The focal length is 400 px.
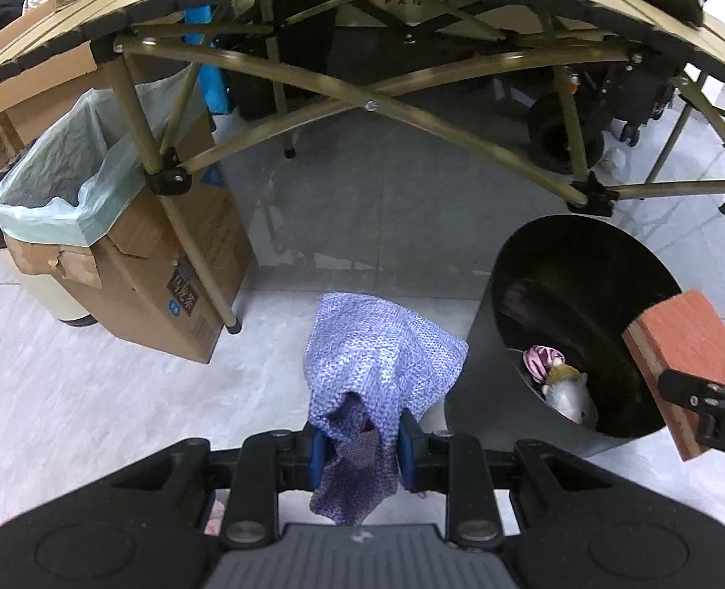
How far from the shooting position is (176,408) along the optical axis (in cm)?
52.6

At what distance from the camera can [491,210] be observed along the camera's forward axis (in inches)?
28.55

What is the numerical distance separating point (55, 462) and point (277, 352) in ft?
1.445

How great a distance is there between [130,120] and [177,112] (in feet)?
0.298

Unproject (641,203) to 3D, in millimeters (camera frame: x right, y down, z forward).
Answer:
(659, -227, 750)

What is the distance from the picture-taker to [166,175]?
32.6 centimetres

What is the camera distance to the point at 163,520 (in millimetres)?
54

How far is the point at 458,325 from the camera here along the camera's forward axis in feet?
1.946

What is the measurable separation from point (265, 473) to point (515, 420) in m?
0.277

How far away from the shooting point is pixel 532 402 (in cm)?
25.8

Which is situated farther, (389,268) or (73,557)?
(389,268)

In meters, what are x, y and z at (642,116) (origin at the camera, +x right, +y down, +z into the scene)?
(0.752, -0.498, 0.788)

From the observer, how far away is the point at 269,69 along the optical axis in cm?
23.4

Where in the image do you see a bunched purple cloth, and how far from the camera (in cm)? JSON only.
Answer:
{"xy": [375, 362], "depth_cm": 12.4}

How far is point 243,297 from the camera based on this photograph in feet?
2.062

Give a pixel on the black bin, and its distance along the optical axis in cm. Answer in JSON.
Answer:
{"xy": [477, 366], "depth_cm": 34.2}

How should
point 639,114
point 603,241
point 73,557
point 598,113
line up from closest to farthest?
point 73,557
point 603,241
point 598,113
point 639,114

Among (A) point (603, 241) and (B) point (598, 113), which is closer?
(A) point (603, 241)

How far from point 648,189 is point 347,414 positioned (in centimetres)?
34.7
